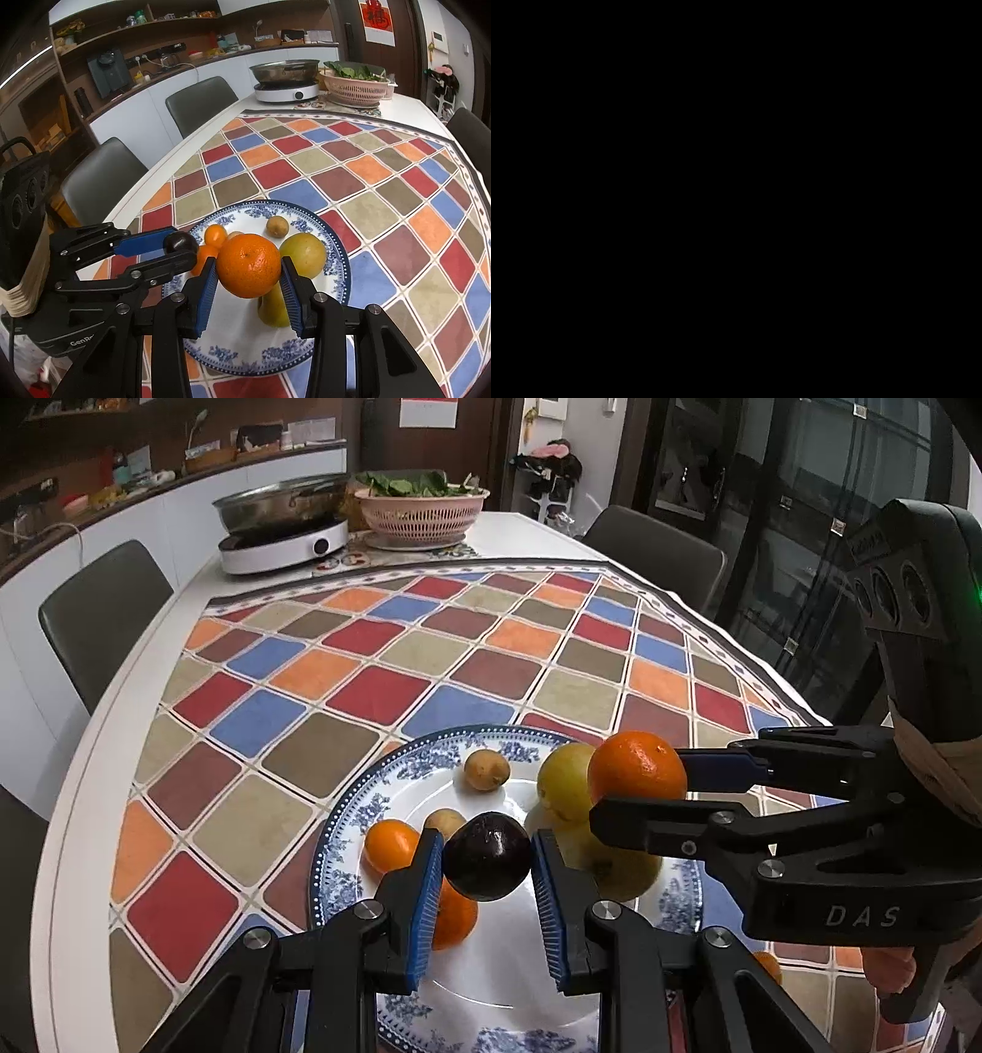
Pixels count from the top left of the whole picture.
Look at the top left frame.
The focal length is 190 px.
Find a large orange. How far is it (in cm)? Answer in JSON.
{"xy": [249, 265], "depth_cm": 10.0}
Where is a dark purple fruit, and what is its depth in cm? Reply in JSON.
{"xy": [180, 242], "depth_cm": 13.9}
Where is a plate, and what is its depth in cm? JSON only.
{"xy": [337, 245], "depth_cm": 19.1}
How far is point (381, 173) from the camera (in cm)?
26.4
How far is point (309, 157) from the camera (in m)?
0.33
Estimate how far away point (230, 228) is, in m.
0.25
